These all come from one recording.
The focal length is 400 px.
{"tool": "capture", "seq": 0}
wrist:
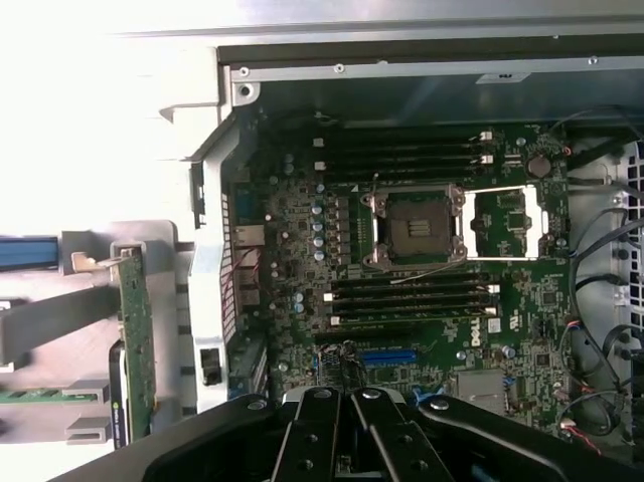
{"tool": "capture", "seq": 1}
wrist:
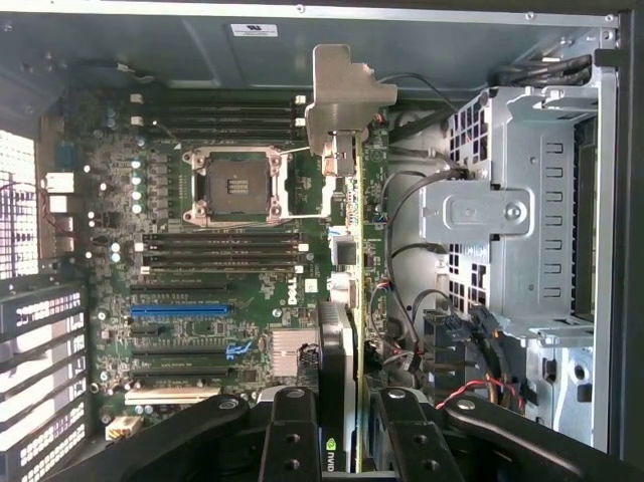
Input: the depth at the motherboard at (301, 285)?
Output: Approx. 15.0 inches
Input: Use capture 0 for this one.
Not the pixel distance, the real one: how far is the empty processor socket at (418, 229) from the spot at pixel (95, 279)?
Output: Approx. 11.9 inches
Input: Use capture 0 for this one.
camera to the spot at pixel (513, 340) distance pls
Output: Approx. 14.5 inches
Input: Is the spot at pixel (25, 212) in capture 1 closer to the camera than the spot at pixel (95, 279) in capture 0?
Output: Yes
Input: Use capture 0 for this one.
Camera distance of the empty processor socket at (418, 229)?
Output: Approx. 14.1 inches
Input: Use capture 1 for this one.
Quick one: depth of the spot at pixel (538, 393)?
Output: Approx. 12.1 inches
